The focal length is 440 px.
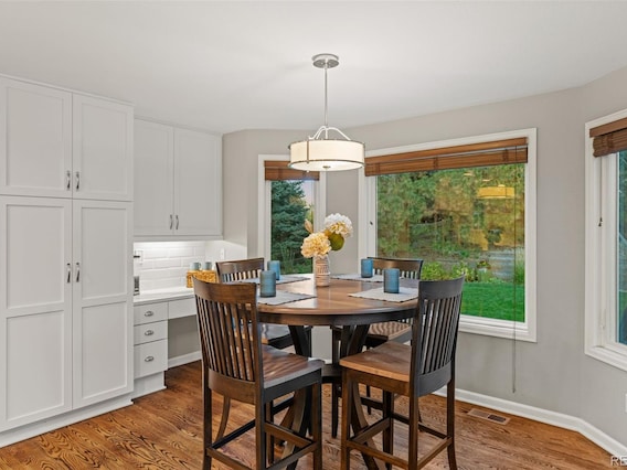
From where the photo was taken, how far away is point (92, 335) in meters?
3.32

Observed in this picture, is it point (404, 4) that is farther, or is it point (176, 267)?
point (176, 267)

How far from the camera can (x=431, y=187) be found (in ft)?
12.8

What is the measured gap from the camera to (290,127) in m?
4.33

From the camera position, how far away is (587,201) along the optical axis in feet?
9.63

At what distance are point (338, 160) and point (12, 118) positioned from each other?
2164 mm

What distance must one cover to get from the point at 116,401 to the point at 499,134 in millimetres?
3649

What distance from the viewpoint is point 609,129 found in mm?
2695

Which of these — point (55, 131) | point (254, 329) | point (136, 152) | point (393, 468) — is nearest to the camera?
point (254, 329)

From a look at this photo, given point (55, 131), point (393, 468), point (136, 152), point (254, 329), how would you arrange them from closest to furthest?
point (254, 329) < point (393, 468) < point (55, 131) < point (136, 152)

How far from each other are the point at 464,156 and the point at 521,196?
0.55 meters

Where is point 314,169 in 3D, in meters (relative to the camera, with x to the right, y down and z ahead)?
(0.01, -0.42, 2.83)

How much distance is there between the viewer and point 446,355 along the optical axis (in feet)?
7.29

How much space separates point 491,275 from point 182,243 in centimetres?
304

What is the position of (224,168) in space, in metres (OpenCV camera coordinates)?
(-0.94, -0.71, 4.70)

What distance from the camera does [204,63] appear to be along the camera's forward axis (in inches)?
106

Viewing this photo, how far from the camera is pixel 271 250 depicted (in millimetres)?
4569

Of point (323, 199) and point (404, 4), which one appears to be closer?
point (404, 4)

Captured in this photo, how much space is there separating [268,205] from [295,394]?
2.40m

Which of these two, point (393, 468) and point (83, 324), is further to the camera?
point (83, 324)

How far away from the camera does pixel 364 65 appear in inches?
106

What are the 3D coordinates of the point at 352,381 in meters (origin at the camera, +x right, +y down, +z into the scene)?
(0.21, 0.77, 2.30)

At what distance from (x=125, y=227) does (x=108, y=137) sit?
709 mm
